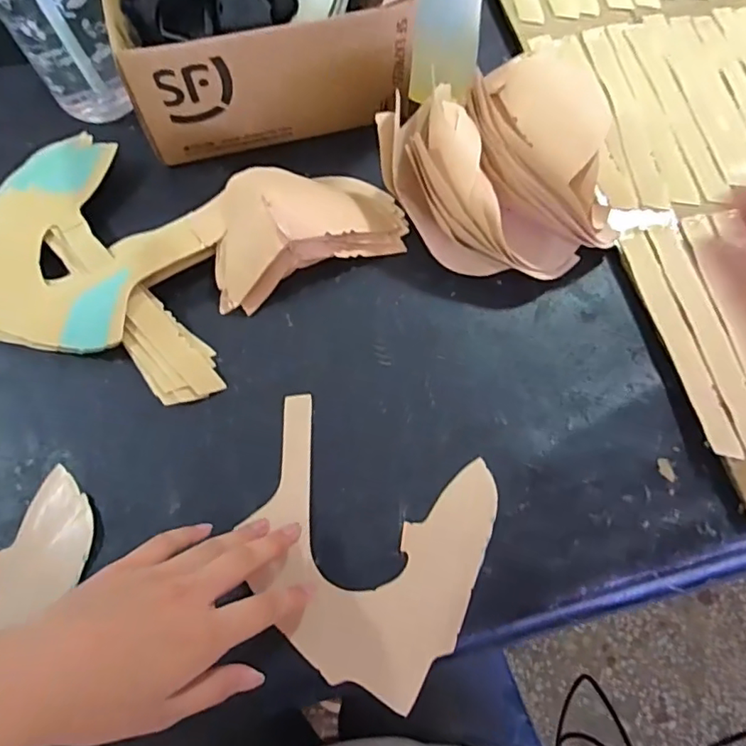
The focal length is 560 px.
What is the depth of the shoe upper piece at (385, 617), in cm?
36.1
